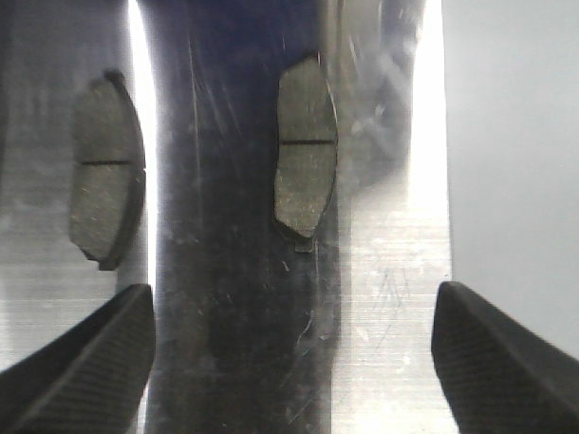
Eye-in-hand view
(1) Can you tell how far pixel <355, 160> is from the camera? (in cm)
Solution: Depth: 25.1 cm.
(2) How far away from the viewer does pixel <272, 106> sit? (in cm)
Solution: Its depth is about 25.8 cm.
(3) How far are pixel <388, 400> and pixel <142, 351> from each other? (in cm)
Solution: approx 17.9 cm
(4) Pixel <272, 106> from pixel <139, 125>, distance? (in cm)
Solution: Close to 7.4 cm.
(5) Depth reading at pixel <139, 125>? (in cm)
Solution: Somewhere near 25.7 cm.
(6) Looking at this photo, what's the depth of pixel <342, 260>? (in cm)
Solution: The depth is 25.1 cm.
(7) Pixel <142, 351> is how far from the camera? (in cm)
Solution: Around 10.6 cm.
